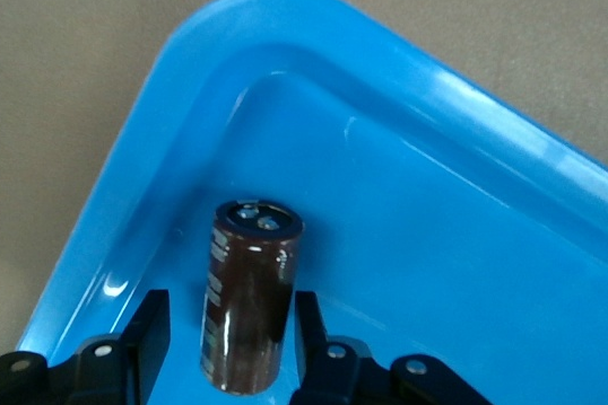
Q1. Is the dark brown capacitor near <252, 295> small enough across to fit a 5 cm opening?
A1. yes

